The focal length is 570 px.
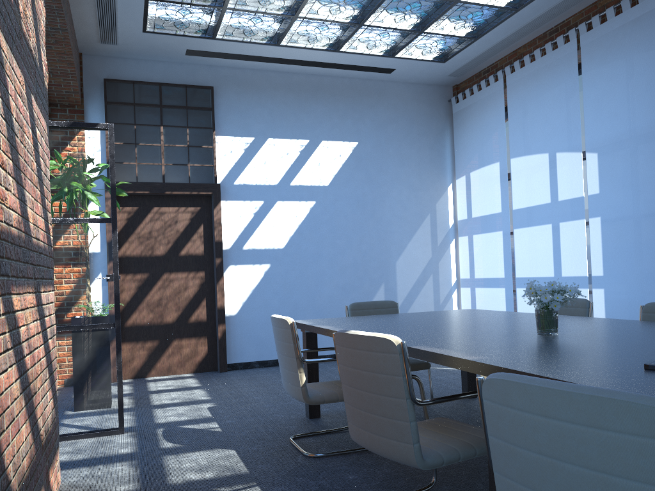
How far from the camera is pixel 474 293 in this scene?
26.8ft

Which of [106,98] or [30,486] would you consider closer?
[30,486]

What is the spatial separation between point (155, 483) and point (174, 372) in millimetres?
3989

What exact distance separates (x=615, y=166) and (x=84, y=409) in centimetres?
543

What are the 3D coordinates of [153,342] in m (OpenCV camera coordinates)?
(-2.19, 0.94, 7.14)

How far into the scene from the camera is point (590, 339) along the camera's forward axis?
9.20 feet

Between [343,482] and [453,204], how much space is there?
20.0ft

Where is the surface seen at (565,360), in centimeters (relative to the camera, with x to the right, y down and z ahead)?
(93, 36, 220)

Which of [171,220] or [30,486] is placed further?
[171,220]

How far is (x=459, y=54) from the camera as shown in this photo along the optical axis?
7.39m

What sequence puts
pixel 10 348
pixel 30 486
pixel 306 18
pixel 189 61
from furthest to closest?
pixel 189 61 > pixel 306 18 > pixel 30 486 > pixel 10 348

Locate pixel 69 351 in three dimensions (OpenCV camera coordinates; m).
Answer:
(-2.00, 0.65, 4.39)

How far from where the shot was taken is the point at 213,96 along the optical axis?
7429 mm

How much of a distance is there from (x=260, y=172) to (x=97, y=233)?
342 centimetres

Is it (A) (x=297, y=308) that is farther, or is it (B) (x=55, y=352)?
(A) (x=297, y=308)

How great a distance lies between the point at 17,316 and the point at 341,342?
4.49 ft

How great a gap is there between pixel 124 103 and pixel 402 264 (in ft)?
14.1

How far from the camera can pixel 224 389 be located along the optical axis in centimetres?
612

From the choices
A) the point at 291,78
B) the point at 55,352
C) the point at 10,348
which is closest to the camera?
the point at 10,348

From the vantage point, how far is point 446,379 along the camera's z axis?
6.20m

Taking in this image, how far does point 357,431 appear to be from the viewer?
2.67 m

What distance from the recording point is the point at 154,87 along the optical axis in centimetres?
714

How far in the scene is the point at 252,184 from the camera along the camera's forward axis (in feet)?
24.8
